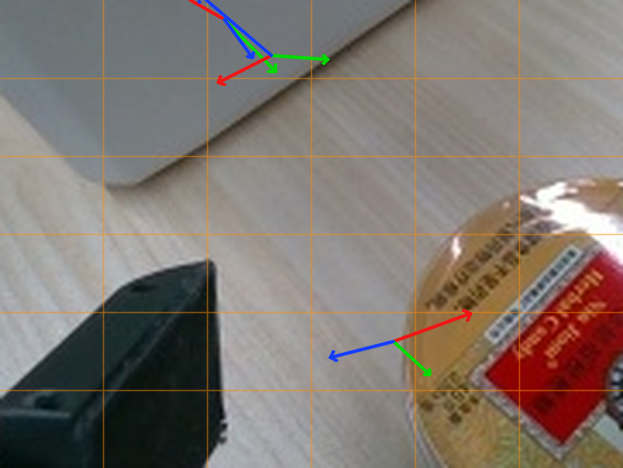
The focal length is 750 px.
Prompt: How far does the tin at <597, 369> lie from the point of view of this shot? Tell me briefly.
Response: That's 12.4 cm.

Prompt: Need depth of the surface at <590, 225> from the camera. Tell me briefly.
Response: Approximately 13.7 cm.

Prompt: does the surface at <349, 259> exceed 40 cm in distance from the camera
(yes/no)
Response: no

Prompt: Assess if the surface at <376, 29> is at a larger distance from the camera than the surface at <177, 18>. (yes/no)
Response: yes

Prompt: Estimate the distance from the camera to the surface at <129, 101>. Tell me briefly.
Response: It's roughly 16.4 cm from the lens.

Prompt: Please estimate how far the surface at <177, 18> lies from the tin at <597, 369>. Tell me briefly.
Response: Best guess: 10.6 cm.

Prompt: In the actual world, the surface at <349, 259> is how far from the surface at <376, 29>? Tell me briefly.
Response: Close to 6.9 cm.

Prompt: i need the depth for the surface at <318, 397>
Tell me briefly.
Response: That's 15.7 cm.

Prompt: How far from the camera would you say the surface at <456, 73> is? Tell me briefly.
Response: Close to 19.1 cm.

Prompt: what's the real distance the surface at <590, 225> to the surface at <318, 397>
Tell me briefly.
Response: 6.6 cm or so.

